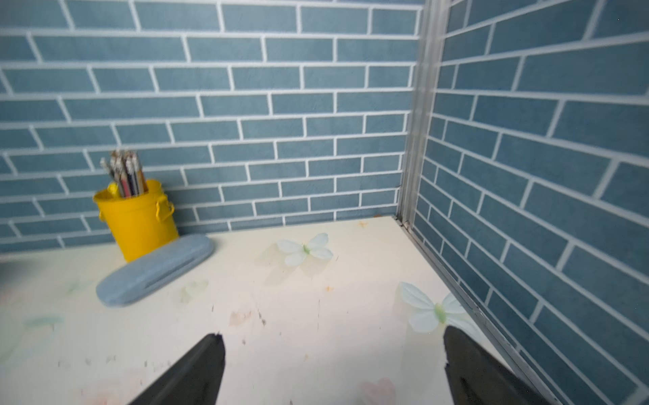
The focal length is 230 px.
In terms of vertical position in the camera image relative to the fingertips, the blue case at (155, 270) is further up.
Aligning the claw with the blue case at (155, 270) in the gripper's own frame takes 27 centimetres to the left and 15 centimetres down.
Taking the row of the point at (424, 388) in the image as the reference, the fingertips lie above it.
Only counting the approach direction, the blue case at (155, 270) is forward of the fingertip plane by 21 centimetres.
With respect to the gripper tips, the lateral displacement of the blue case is 27 centimetres to the left.
